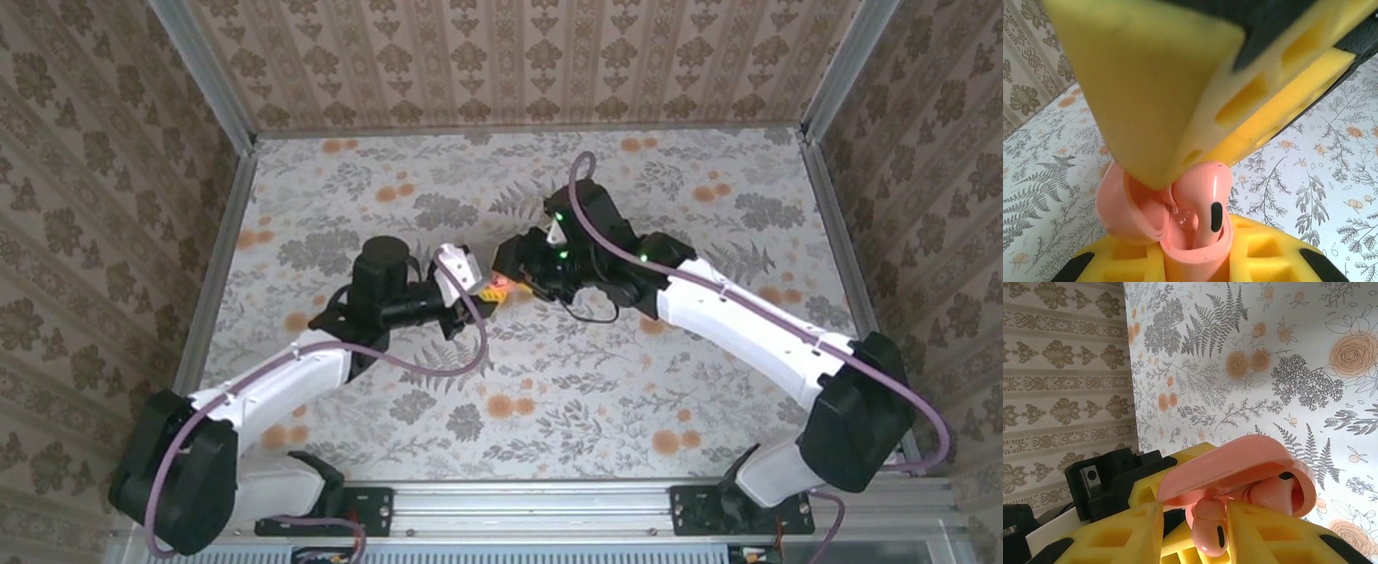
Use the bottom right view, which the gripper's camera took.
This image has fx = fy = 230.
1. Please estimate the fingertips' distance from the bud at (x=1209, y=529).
0.9 centimeters.
